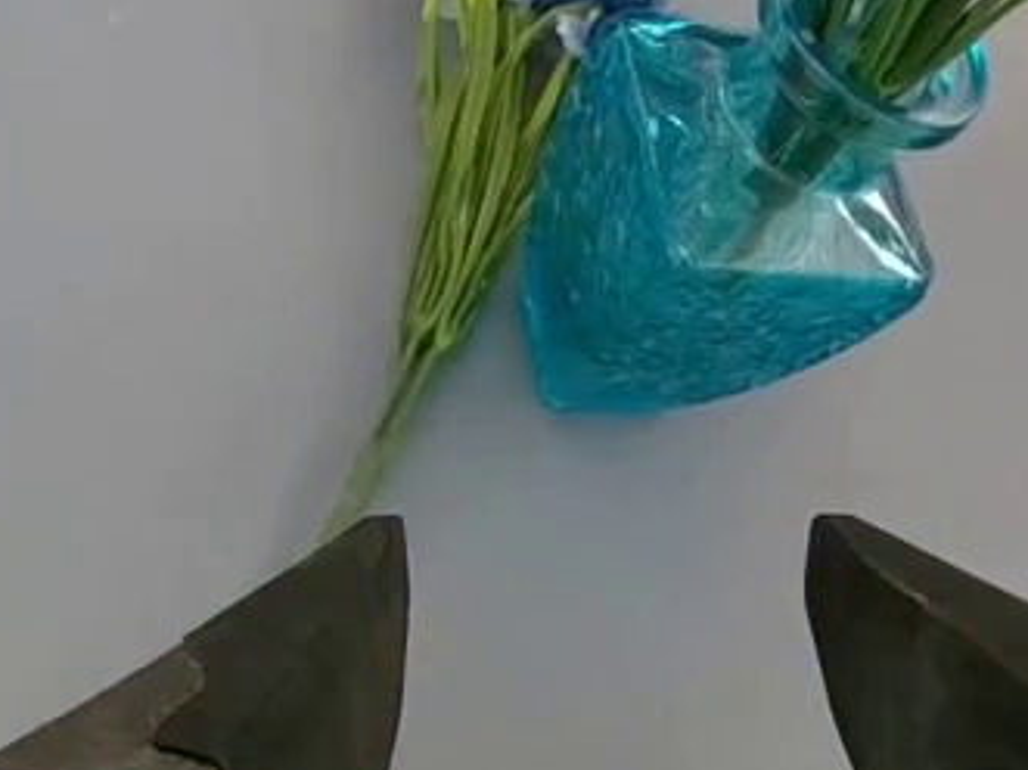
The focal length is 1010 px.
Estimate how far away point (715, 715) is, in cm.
25.4
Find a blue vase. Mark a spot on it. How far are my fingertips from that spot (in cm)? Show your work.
Where the fingertips would meet: at (609, 567), depth ≈ 11.0 cm
Blue vase: at (725, 231), depth ≈ 19.6 cm
Forward = object depth - fingertip depth = 19.6 - 11.0 = 8.6 cm
Right of the fingertips ≈ 3.0 cm
Down from the fingertips ≈ -5.0 cm
Straight-line distance = sqrt(forward^2 + right^2 + down^2) = sqrt(8.6^2 + 3.0^2 + (-5.0)^2) = 10.4 cm
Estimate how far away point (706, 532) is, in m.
0.275
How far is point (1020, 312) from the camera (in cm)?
35.7
